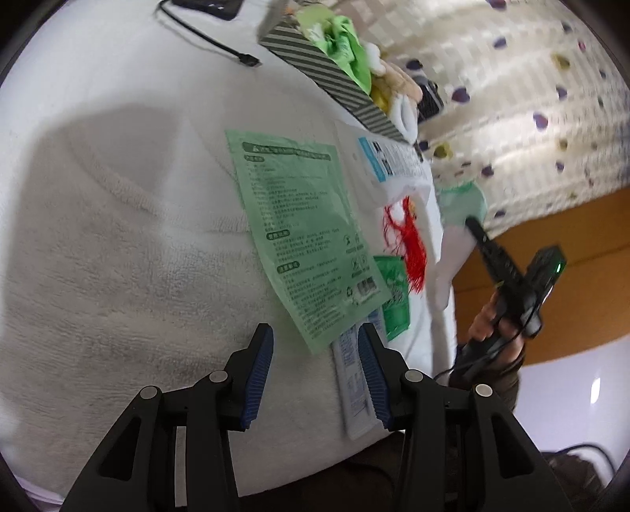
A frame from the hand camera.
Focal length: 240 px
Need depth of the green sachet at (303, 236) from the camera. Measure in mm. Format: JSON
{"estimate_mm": 156}

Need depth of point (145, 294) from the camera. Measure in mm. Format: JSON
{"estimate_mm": 83}

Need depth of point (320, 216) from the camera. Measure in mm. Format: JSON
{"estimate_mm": 172}

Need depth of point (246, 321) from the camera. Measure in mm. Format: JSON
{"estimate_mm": 116}

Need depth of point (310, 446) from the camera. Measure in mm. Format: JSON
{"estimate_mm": 125}

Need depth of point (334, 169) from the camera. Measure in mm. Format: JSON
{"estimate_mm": 202}

